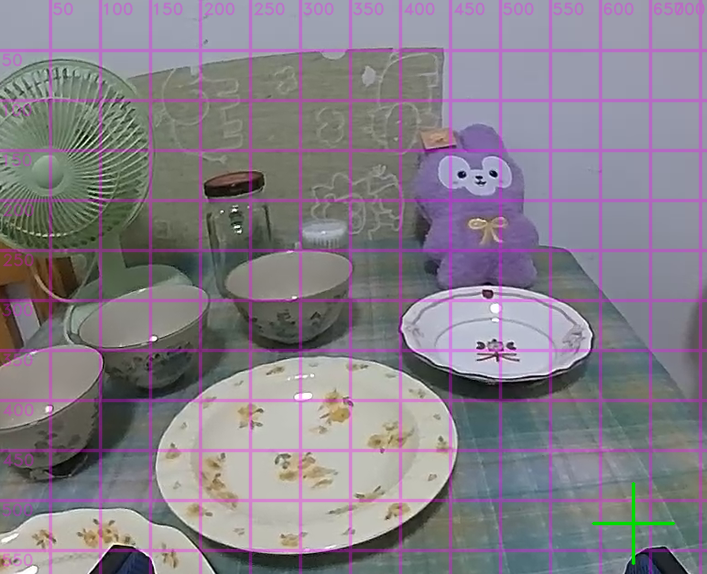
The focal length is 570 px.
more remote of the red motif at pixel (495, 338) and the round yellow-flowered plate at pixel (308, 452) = the red motif
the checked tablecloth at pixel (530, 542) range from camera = 313 millimetres
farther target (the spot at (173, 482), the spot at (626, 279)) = the spot at (626, 279)
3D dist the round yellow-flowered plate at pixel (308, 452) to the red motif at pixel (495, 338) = 232 millimetres
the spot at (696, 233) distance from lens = 782 millimetres
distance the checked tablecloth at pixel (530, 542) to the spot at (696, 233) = 688 millimetres
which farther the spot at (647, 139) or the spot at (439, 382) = the spot at (647, 139)
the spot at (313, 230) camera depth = 668 millimetres
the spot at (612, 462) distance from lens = 371 millimetres
